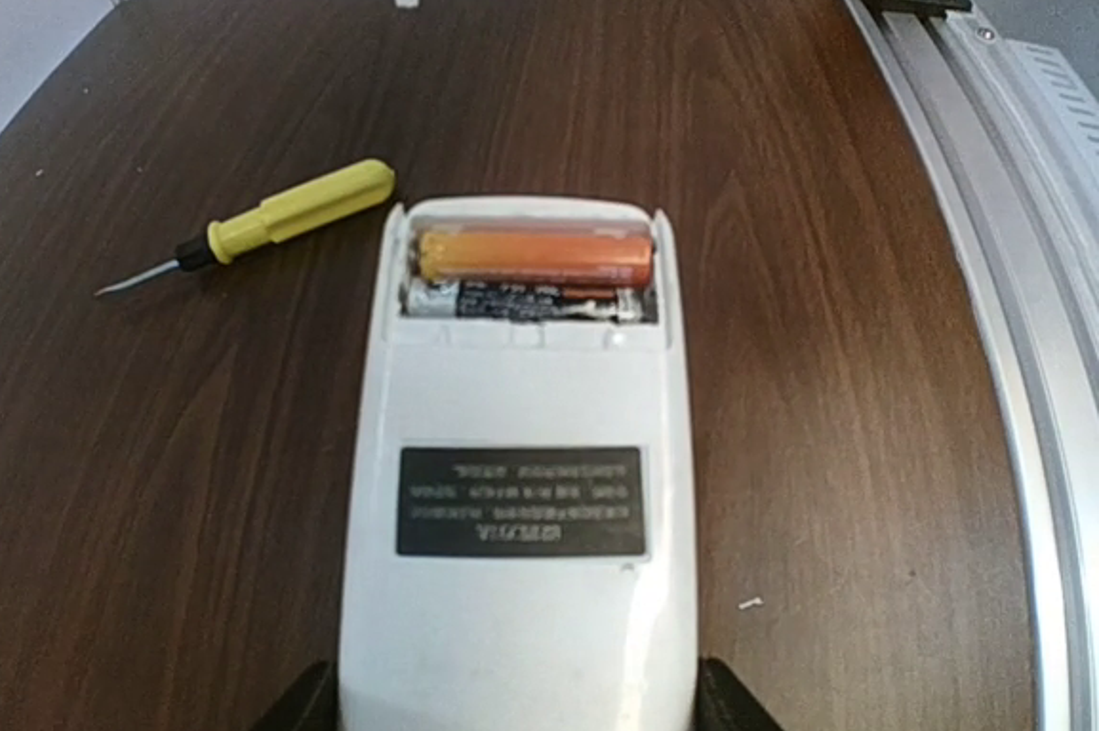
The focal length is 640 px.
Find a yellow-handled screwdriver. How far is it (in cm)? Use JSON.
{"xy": [326, 200], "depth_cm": 24.7}
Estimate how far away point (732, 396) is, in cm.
18.3
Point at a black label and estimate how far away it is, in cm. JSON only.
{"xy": [465, 501], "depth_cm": 9.3}
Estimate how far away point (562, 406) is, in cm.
9.9
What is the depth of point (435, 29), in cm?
33.7
